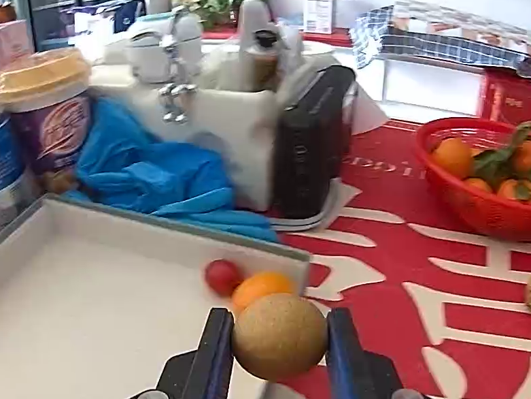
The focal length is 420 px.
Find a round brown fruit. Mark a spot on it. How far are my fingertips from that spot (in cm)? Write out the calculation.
Where the fingertips would meet: at (276, 325), depth ≈ 13.1 cm
Round brown fruit: at (281, 330), depth ≈ 10.8 cm
Forward = object depth - fingertip depth = 10.8 - 13.1 = -2.3 cm
Right of the fingertips ≈ 0.2 cm
Down from the fingertips ≈ -0.4 cm
Distance = √(forward² + right² + down²) = √((-2.3)² + 0.2² + (-0.4)²) = 2.3 cm
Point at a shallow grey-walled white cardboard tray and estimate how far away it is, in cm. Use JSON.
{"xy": [66, 318], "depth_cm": 23.5}
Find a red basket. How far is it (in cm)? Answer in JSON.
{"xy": [489, 214], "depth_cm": 28.1}
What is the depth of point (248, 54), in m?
0.273
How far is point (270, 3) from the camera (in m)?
1.796
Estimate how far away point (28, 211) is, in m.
0.271
